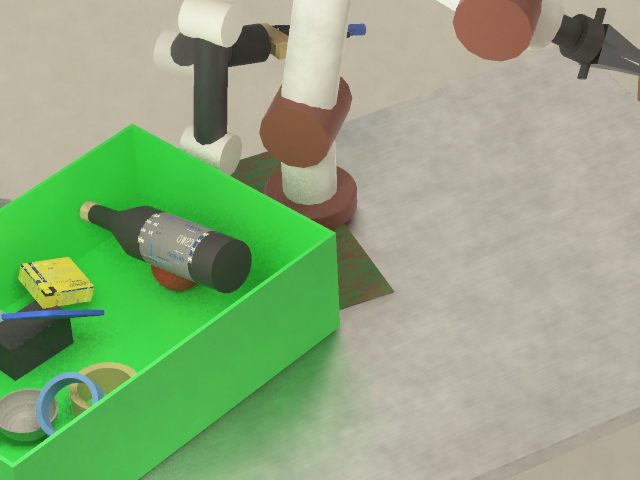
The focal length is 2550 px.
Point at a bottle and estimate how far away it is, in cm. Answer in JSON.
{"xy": [175, 245], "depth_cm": 349.3}
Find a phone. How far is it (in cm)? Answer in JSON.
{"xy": [52, 314], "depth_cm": 339.5}
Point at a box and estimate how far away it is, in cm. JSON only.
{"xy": [32, 341], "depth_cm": 353.0}
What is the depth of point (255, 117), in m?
5.546
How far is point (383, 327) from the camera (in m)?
3.606
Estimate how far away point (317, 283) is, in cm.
351.8
